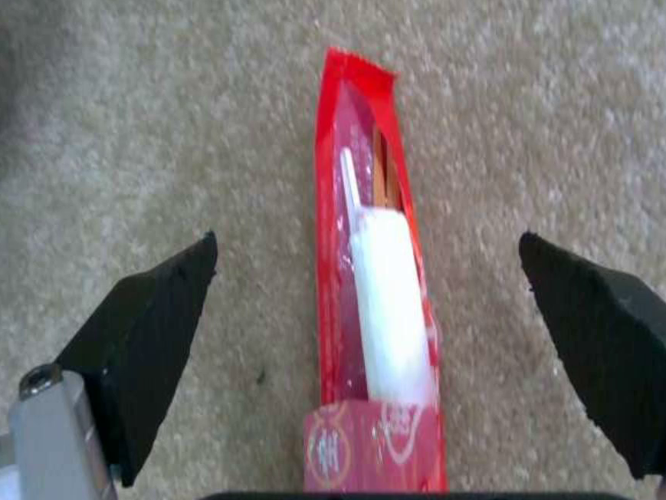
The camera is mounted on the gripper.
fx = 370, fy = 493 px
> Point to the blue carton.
I can't answer that: there isn't a blue carton in the photo.
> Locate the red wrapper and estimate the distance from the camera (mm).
(371, 303), 134 mm
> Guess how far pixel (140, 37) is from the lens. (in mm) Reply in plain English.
Pixel (140, 37) sits about 228 mm away.
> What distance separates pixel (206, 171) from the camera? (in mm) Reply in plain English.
199 mm, roughly.
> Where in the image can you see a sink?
I'd need a view that shows the sink, and this one doesn't.
